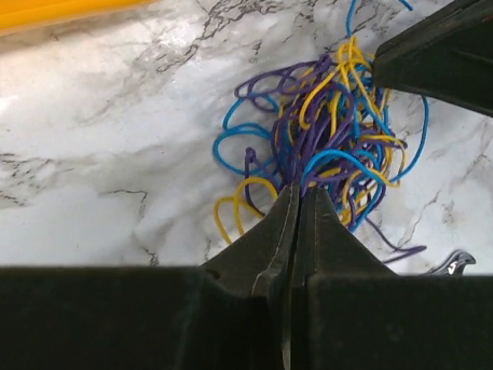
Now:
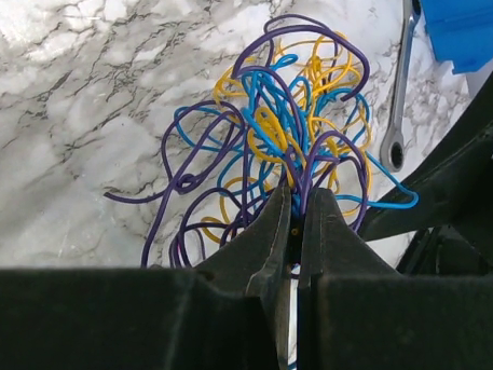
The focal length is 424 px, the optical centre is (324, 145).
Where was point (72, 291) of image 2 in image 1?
on the gripper
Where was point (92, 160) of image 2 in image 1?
hidden
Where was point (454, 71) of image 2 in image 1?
out of view
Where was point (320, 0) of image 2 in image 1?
out of view
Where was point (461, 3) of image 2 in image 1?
out of view
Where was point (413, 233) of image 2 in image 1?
out of view
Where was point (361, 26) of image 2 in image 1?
out of view
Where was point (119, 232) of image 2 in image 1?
hidden
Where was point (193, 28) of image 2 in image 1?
out of view
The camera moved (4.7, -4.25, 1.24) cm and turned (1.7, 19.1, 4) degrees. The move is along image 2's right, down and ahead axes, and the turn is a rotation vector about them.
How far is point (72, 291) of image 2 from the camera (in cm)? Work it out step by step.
In image 1: it moves with the camera, so can't triangulate
Estimated depth: about 3.3 cm
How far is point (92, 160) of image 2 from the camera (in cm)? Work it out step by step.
In image 1: hidden, so can't triangulate
Estimated depth: about 21.0 cm
